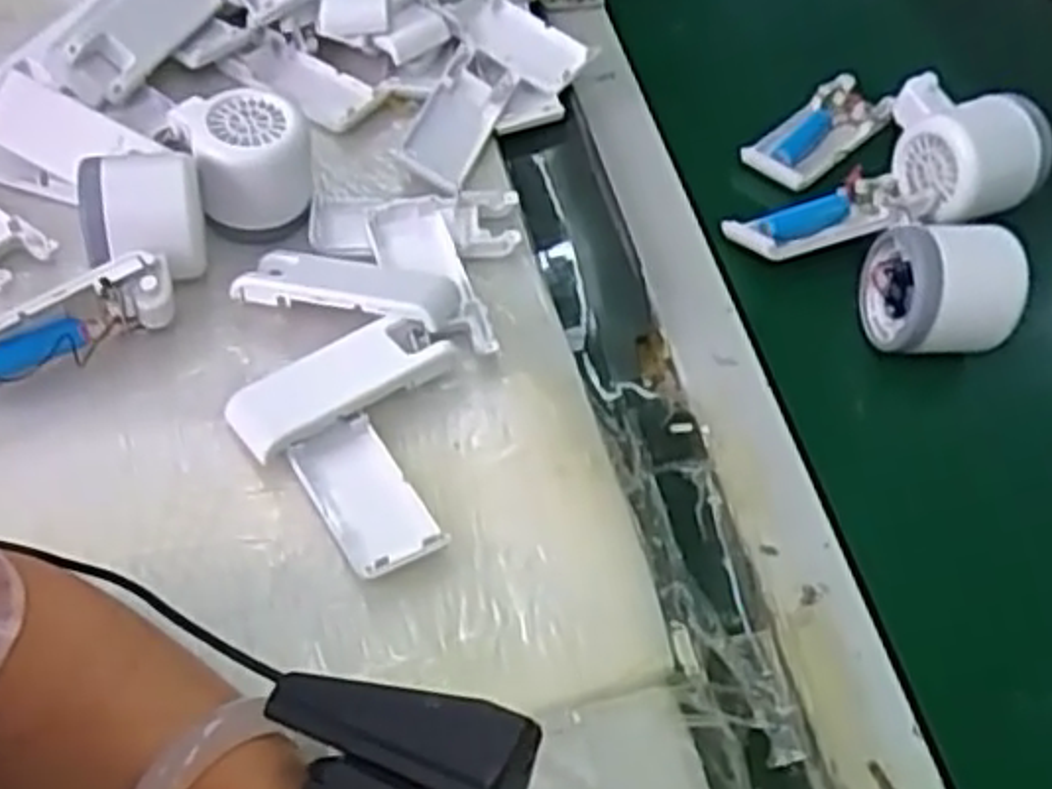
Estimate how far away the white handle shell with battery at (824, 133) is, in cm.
62.5
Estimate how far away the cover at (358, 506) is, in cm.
46.2
